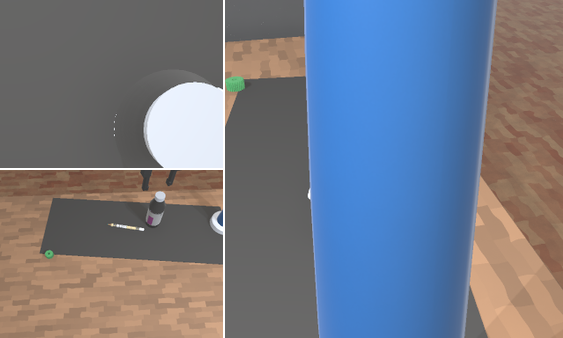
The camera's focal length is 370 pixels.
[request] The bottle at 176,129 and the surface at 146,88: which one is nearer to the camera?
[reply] the bottle at 176,129
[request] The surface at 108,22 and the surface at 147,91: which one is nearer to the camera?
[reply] the surface at 147,91
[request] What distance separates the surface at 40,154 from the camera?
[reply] 24.5 centimeters
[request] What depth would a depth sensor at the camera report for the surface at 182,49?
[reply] 25.2 centimeters
